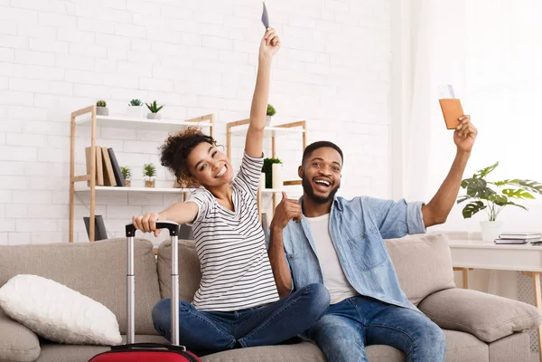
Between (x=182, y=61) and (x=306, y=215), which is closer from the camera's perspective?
(x=306, y=215)

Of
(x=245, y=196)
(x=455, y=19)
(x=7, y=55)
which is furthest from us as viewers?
(x=455, y=19)

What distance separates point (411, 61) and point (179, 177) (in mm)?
3432

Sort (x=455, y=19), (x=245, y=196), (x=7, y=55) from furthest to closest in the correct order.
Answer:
(x=455, y=19)
(x=7, y=55)
(x=245, y=196)

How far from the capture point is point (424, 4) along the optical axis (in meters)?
5.43

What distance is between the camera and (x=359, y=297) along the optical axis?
276 cm

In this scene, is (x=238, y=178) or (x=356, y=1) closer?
(x=238, y=178)

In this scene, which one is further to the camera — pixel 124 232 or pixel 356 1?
pixel 356 1

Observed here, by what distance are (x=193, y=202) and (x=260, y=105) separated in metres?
0.51

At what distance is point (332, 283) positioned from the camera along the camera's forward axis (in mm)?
2809

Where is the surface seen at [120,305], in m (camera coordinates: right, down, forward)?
(-0.58, 0.48, 2.73)

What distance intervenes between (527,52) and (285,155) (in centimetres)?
186

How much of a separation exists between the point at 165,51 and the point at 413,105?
1982mm

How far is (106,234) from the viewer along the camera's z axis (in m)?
4.30

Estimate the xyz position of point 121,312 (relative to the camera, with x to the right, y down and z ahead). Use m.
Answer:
(-0.57, 0.50, 2.72)

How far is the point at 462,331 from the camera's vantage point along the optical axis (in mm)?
2889

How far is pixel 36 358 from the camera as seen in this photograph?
2.31 meters

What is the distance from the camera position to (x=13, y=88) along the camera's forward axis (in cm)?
441

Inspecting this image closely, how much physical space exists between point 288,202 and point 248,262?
1.02ft

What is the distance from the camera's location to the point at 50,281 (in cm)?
254

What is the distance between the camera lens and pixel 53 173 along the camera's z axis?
4539mm

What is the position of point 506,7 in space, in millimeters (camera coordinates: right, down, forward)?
(1587, -1167, 4785)

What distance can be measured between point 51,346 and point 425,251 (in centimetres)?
173
